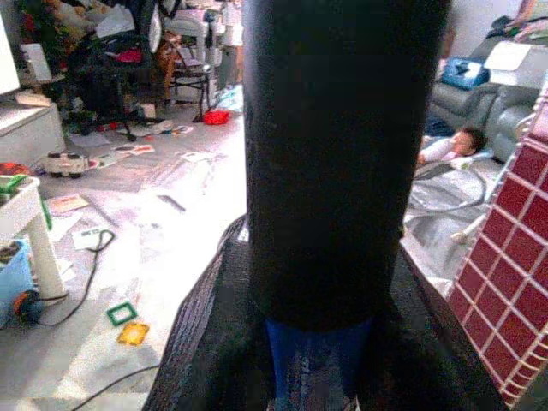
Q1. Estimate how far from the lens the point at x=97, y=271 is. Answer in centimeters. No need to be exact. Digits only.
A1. 119

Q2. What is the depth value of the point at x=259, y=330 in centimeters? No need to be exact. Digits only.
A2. 6

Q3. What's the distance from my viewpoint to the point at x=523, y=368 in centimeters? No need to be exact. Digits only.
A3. 43

